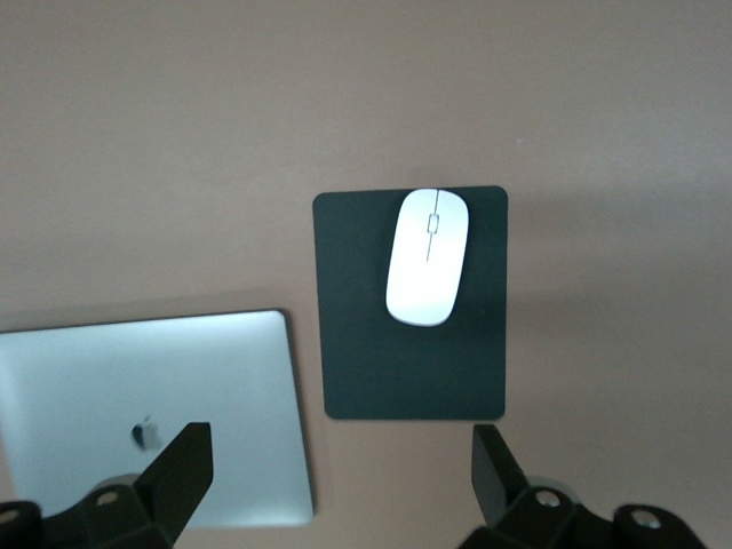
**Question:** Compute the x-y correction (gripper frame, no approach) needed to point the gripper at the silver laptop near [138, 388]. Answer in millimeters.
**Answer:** 207 millimeters left, 62 millimeters down

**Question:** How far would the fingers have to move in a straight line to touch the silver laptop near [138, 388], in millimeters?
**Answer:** about 326 millimeters

